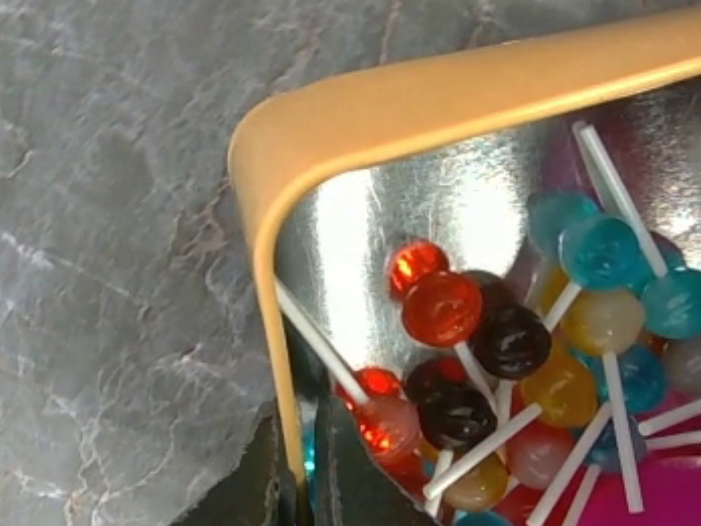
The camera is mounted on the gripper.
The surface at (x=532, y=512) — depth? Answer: 153 millimetres.
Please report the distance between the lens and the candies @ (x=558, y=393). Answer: 151 millimetres.
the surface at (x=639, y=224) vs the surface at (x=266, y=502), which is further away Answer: The surface at (x=639, y=224).
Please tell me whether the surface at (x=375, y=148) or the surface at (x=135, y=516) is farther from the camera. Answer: The surface at (x=135, y=516).
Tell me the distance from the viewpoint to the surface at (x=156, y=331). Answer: 168 millimetres.
